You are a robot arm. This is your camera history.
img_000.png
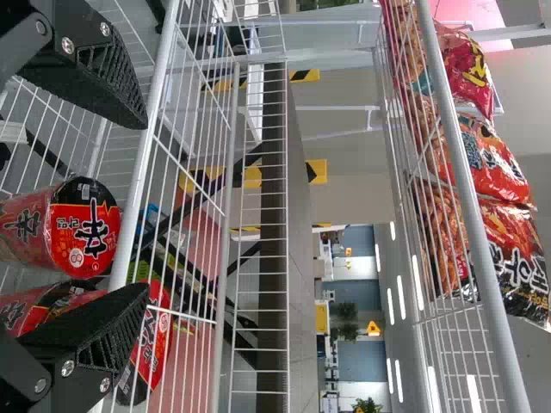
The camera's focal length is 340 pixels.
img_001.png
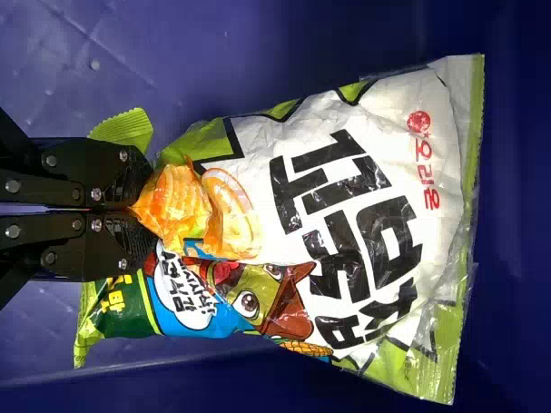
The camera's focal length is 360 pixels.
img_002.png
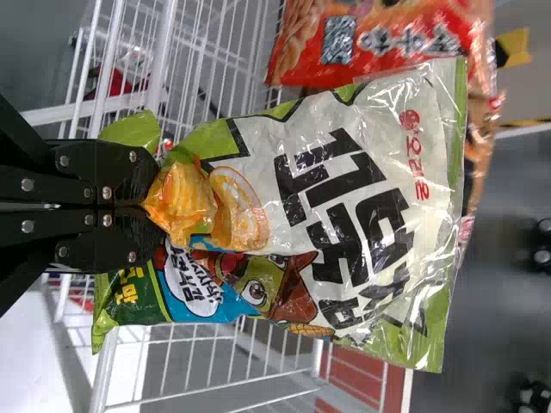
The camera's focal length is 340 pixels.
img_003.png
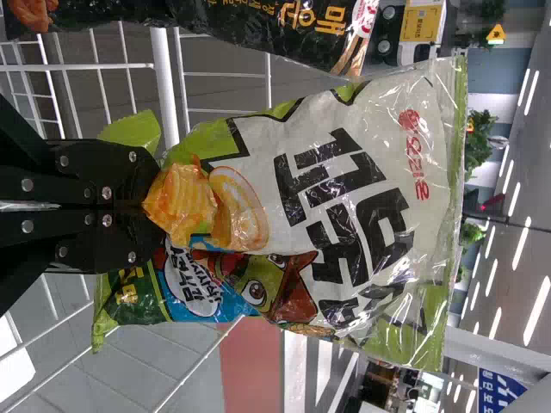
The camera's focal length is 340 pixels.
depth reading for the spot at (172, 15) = 0.19 m
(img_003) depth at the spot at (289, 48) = 0.19 m
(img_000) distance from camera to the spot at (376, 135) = 1.72 m
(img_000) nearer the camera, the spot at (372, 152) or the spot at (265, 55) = The spot at (265, 55)
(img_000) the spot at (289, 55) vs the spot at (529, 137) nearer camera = The spot at (289, 55)
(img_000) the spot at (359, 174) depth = 1.70 m
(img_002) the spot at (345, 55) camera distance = 0.33 m
